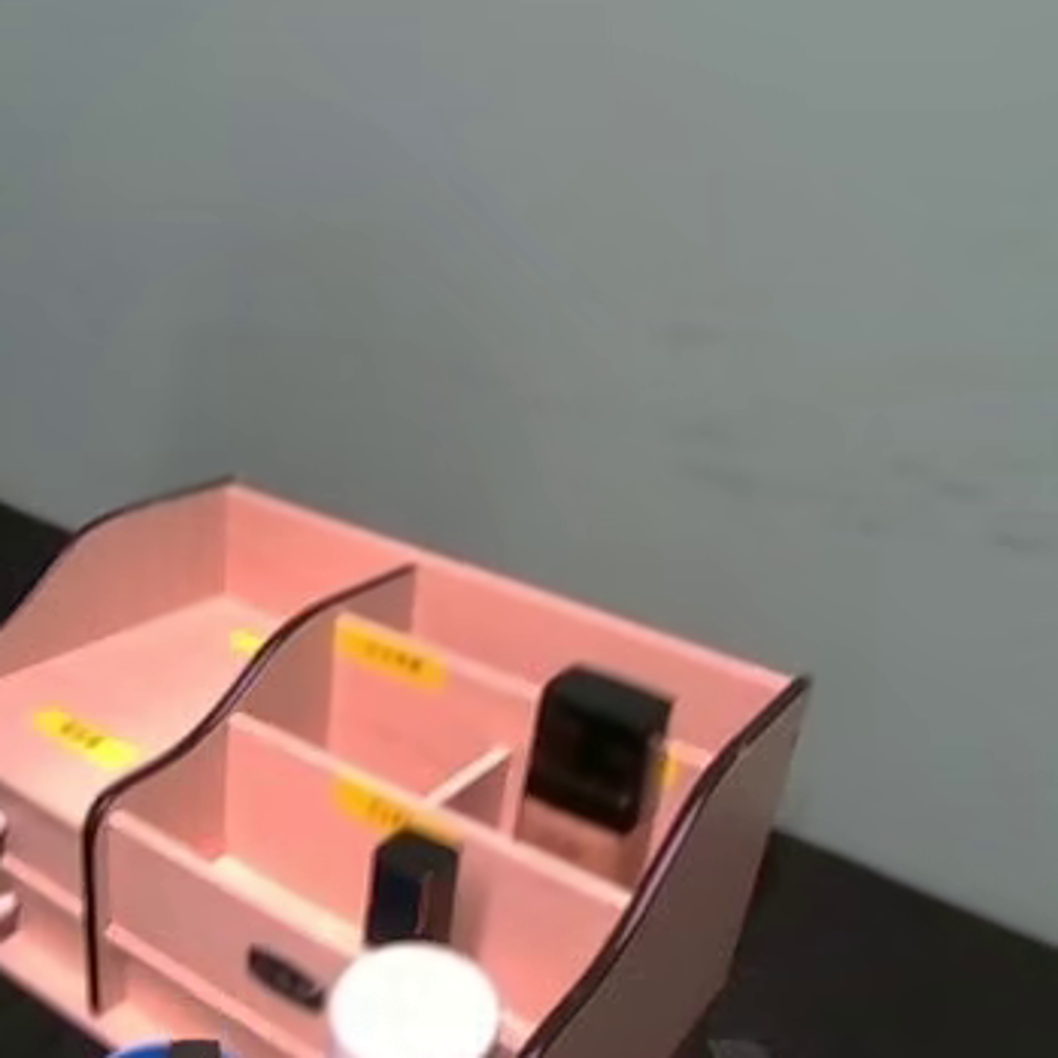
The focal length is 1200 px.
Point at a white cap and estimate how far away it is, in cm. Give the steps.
Location: (410, 1011)
Edges: (332, 1039), (492, 1052)
Size in the image = sqrt((492 - 332)**2 + (1052 - 1039)**2) = 161 px
Real size ~ 3.2 cm
Depth = focal length * real size / size in the image = 1200 * 3.2 / 161 = 23.9 cm
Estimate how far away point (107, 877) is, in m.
0.397
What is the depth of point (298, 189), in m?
0.643
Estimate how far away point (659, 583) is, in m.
0.600
